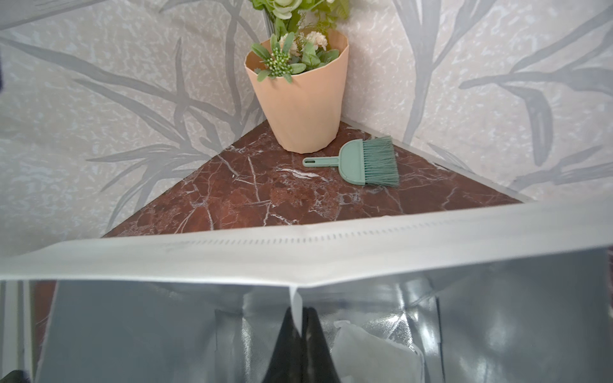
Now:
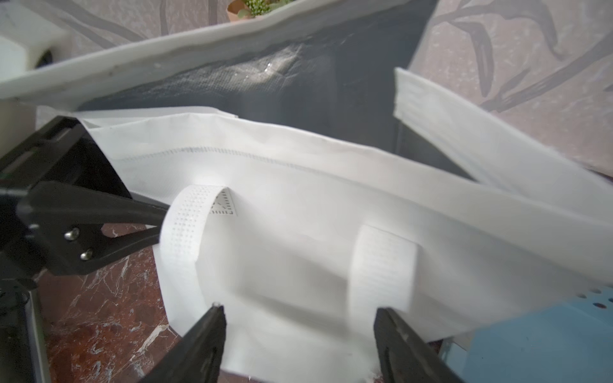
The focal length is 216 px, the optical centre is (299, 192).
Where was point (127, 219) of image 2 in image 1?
moved
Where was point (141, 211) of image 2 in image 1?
moved
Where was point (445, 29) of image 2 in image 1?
[492, 91]
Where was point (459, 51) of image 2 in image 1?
[509, 116]
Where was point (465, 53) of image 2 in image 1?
[516, 119]
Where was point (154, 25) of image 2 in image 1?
[169, 74]
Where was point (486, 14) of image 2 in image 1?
[547, 82]
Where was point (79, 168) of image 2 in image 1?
out of view
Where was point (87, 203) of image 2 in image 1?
out of view
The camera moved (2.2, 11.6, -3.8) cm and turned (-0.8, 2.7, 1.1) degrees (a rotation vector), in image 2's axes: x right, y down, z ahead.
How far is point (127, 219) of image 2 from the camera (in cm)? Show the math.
Match in image 1: it moved, so can't triangulate
Estimated depth ≈ 13.8 cm
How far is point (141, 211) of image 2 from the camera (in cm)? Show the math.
Match in image 1: it moved, so can't triangulate
Estimated depth ≈ 14.2 cm
